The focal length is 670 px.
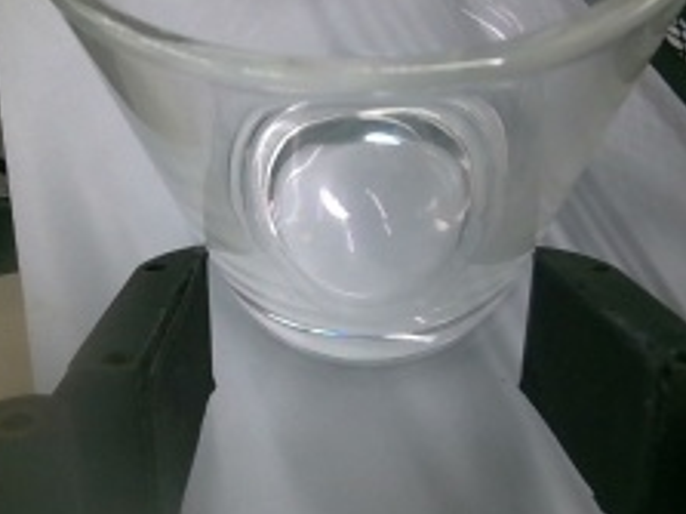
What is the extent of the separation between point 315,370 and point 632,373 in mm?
60

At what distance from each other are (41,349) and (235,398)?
0.041 m

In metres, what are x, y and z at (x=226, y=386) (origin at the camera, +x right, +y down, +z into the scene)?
(-0.022, 0.024, 0.124)

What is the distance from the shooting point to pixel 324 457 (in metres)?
0.121

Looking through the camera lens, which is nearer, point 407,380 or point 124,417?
point 124,417

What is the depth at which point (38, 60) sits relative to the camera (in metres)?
0.169

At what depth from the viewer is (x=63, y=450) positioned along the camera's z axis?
0.201 ft

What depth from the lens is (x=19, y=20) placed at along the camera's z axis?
176mm

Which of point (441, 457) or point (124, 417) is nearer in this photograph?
point (124, 417)

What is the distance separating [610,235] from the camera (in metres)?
0.139

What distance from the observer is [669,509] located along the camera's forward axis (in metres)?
0.073

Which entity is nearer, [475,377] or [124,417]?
[124,417]

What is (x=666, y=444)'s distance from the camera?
7.0 centimetres

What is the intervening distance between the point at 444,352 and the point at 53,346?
7.7 centimetres

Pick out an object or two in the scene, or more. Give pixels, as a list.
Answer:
- glass (367, 195)

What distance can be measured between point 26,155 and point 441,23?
0.106 m

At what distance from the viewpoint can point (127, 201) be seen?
148 millimetres

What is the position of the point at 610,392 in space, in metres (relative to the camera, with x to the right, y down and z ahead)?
(0.030, 0.015, 0.077)
